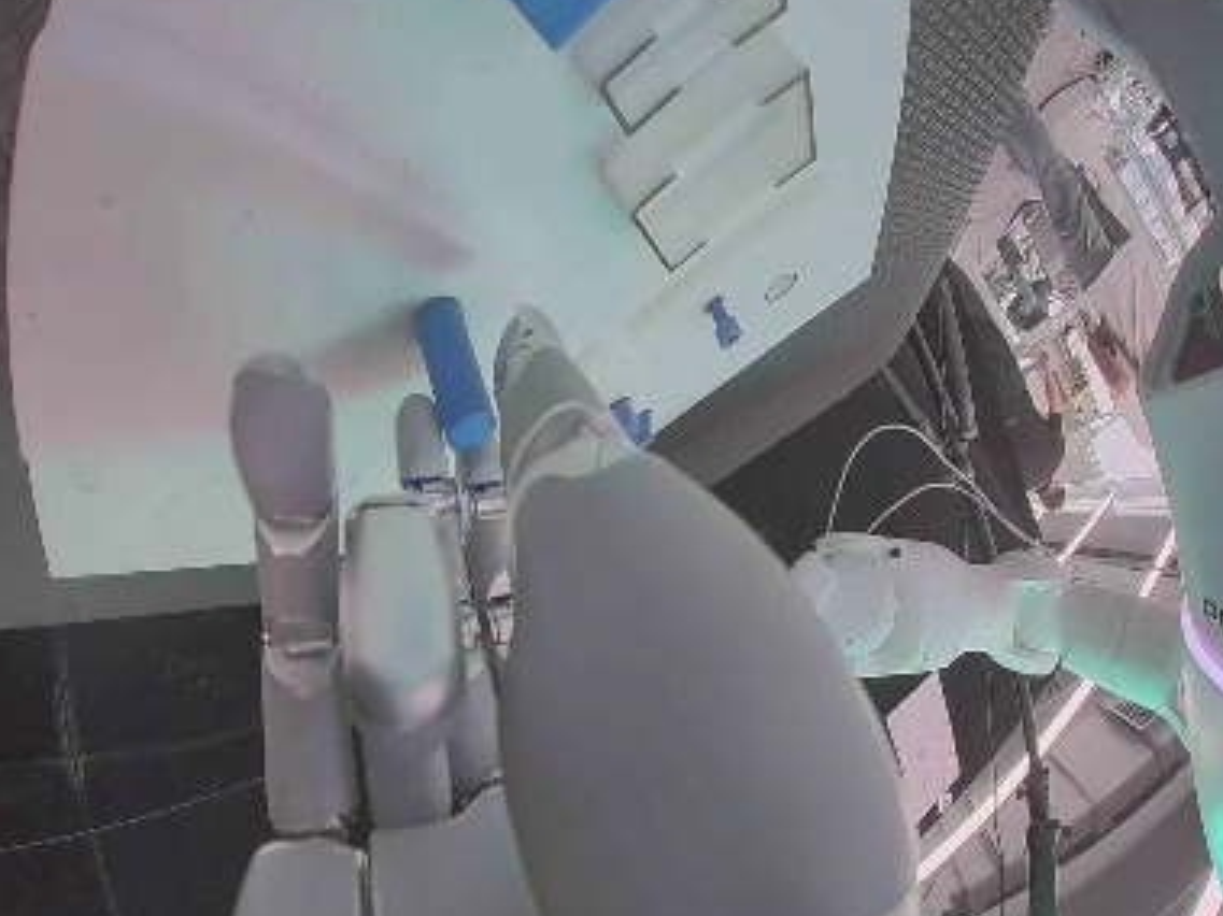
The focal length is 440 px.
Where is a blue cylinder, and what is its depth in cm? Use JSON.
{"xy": [463, 398], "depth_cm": 11.9}
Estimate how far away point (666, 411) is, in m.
0.332
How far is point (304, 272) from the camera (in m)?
0.101
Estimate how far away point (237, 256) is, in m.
0.084
